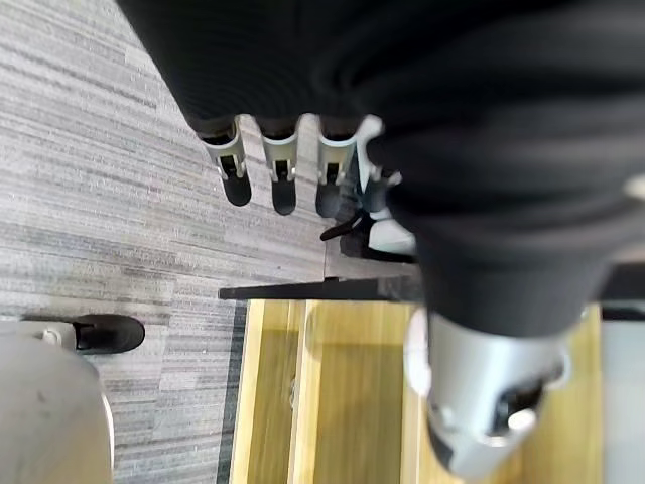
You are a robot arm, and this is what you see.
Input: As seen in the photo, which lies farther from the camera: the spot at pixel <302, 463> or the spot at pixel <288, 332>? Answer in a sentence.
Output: The spot at pixel <288, 332> lies farther out.
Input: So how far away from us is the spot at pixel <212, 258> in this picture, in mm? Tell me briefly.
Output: Maybe 654 mm.
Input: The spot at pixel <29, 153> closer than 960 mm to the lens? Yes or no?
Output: yes
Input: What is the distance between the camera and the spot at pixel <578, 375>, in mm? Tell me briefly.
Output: Estimated at 371 mm.
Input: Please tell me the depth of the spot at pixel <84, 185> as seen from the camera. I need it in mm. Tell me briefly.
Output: About 528 mm from the camera.
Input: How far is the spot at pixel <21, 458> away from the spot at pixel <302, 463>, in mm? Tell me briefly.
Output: Roughly 406 mm in a straight line.
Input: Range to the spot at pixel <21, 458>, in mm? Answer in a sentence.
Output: It's roughly 89 mm from the lens.
